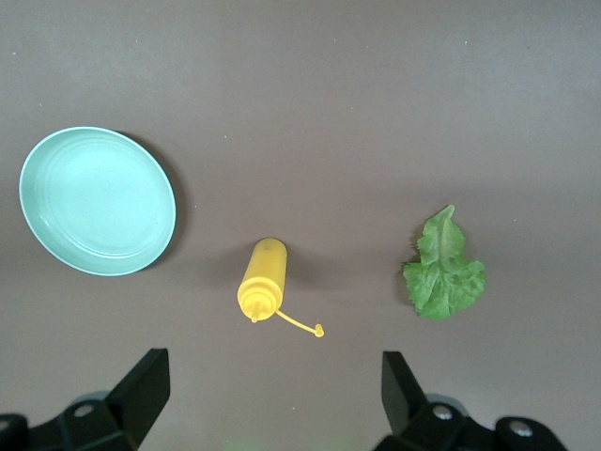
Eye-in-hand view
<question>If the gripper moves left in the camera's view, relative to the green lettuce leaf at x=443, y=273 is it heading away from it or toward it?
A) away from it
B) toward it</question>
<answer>A</answer>
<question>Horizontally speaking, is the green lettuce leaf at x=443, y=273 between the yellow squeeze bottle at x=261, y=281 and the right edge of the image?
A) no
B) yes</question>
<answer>B</answer>
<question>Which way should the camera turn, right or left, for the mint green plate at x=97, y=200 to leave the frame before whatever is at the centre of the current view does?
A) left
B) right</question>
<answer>B</answer>
